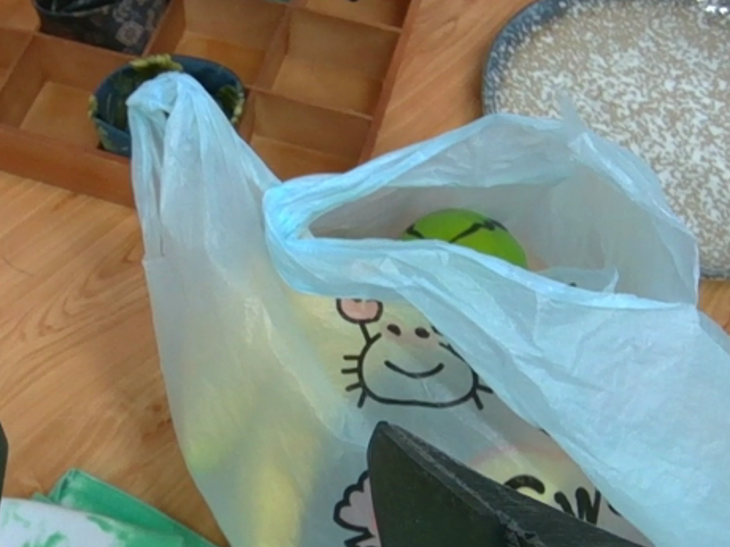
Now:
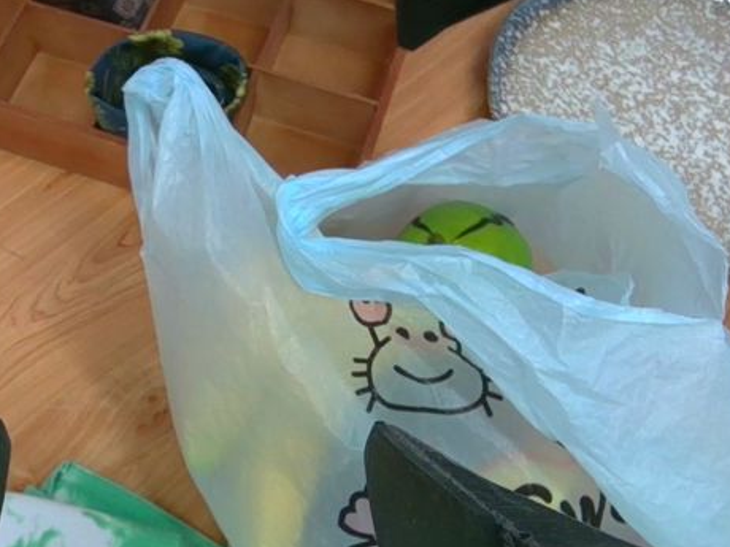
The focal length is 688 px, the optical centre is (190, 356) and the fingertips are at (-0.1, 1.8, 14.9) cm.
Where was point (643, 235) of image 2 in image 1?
[625, 229]
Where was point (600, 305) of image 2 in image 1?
[573, 291]
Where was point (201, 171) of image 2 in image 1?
[201, 175]
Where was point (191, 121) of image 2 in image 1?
[192, 126]
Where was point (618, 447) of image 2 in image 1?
[600, 432]
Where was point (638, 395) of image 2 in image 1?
[617, 380]
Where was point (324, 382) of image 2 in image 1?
[316, 379]
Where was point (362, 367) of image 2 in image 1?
[353, 363]
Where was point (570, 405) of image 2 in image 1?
[549, 390]
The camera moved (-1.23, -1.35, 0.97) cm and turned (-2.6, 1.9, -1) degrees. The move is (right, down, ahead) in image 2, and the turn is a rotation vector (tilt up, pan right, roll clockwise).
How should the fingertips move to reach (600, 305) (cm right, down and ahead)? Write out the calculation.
In image 1: (573, 291)
Lens distortion: small
Without the rotation = (573, 291) rotated by (2.6, -1.9, 1) degrees = (547, 267)
Parallax in x = 547 - 600 = -53 px
Pixels from centre = 547 - 190 = 357 px
Depth = (focal length * move right - pixels from centre * move ahead) / parallax = (688 * (-1.23) - 357 * 0.97) / (-53) = (-846.24 - 346.29) / (-53) = -1192.53 / (-53) = 22.5 cm
Right of the camera: about 13.6 cm
Down from the camera: about -1.7 cm
From the fingertips = (right, down, depth) - fingertips = (13.6, -1.7, 22.5) - (-0.1, 1.8, 14.9) = (13.7, -3.5, 7.6) cm
Is that point where the fingertips would close? no
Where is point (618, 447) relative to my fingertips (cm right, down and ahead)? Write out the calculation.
In image 1: (600, 432)
Lens distortion: small
Without the rotation = (600, 432) rotated by (2.6, -1.9, 1) degrees = (567, 406)
Parallax in x = 567 - 618 = -51 px
Pixels from centre = 567 - 190 = 377 px
Depth = (focal length * move right - pixels from centre * move ahead) / parallax = (688 * (-1.23) - 377 * 0.97) / (-51) = (-846.24 - 365.69) / (-51) = -1211.93 / (-51) = 23.8 cm
Right of the camera: about 15.0 cm
Down from the camera: about 3.2 cm
From the fingertips = (right, down, depth) - fingertips = (15.0, 3.2, 23.8) - (-0.1, 1.8, 14.9) = (15.1, 1.4, 8.9) cm
Is that point where the fingertips would close? no
